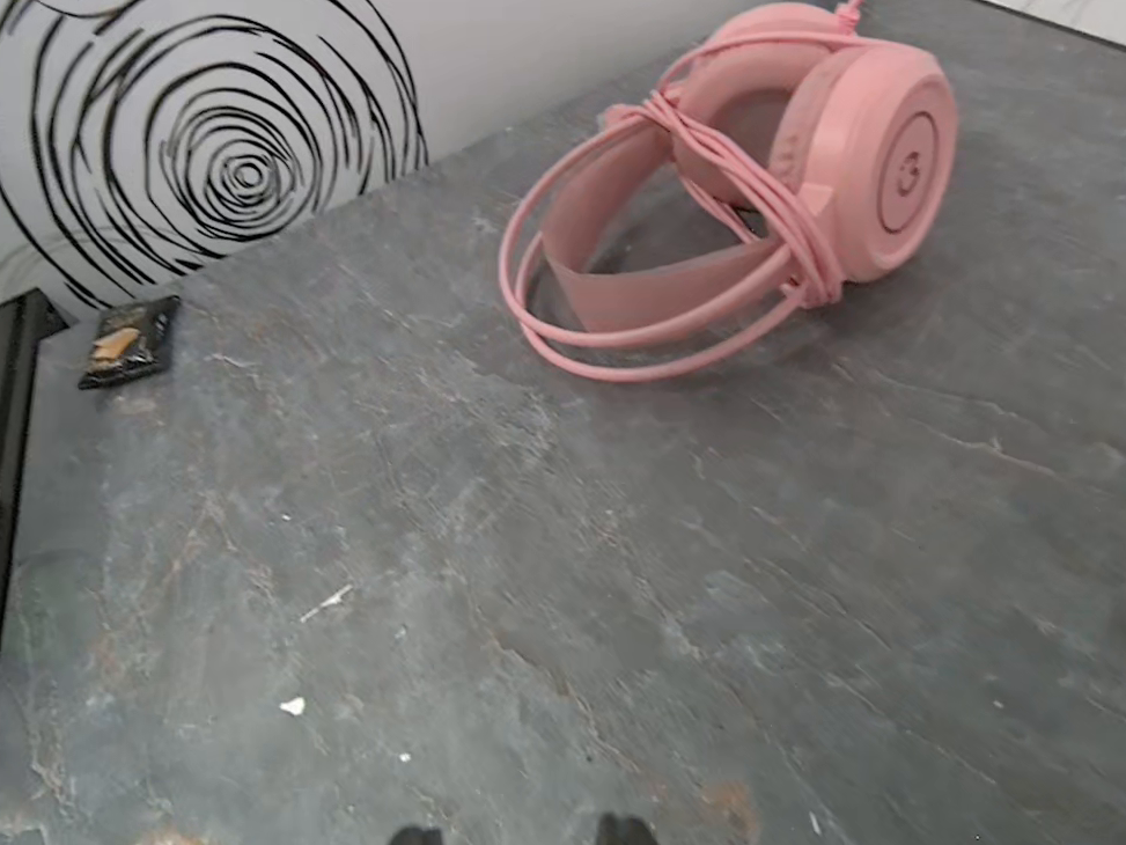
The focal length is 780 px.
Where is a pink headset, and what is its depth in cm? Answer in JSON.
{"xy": [837, 103], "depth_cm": 33.9}
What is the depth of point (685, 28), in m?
0.69
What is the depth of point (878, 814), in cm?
24.2
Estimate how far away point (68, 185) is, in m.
0.58
